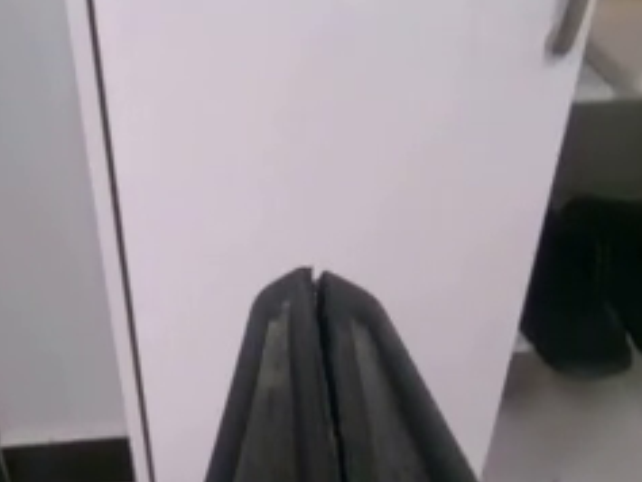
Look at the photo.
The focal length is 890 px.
(1) Could you estimate how far the surface at (337, 115) is from the camera? Tell me briefly.
Solution: About 16.7 in.
(2) Range to the surface at (207, 9)? Tell me briefly.
Solution: 15.0 in from the camera.
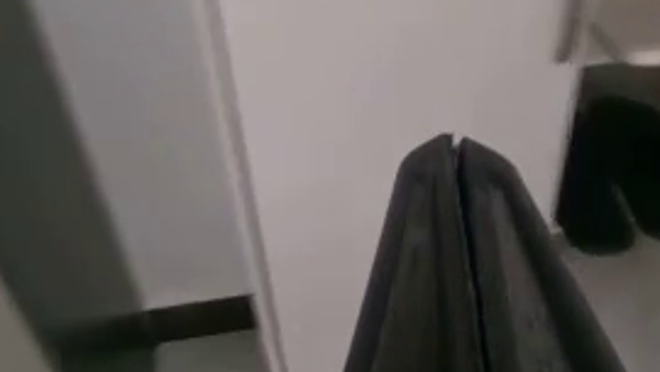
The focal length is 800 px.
(3) Could you estimate how far the surface at (387, 79) is from the camera? Tell me briefly.
Solution: About 19.5 in.
(4) Range to the surface at (372, 133)? Tell me briefly.
Solution: 20.7 in from the camera.
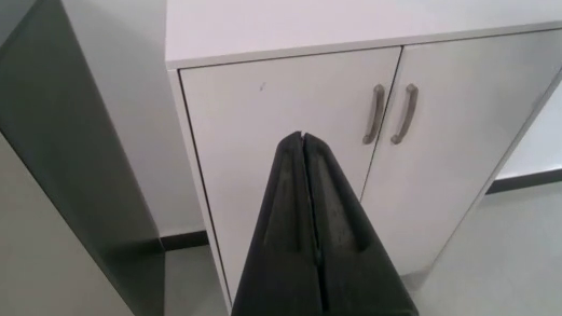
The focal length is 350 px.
(5) Could you estimate how far the surface at (63, 32) is from the camera? Tell me briefly.
Solution: About 19.1 in.
(6) Range to the surface at (243, 7)? Tell me briefly.
Solution: 15.6 in from the camera.
